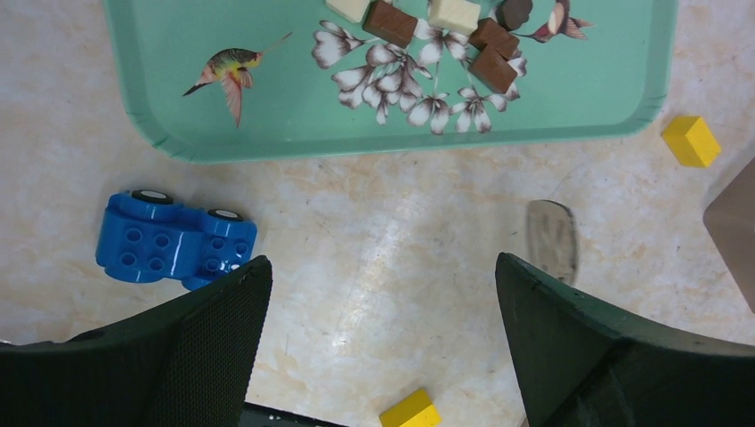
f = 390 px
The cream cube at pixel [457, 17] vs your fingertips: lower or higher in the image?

higher

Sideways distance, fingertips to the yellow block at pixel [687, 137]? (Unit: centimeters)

right 29.3 centimetres

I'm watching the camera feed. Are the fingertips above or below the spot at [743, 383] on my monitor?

above

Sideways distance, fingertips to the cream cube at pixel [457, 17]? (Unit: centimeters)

right 5.4 centimetres

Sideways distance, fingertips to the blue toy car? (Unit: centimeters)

left 13.6 centimetres

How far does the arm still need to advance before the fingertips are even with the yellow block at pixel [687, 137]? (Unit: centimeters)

about 21.3 centimetres

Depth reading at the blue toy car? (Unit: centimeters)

about 24.5 centimetres

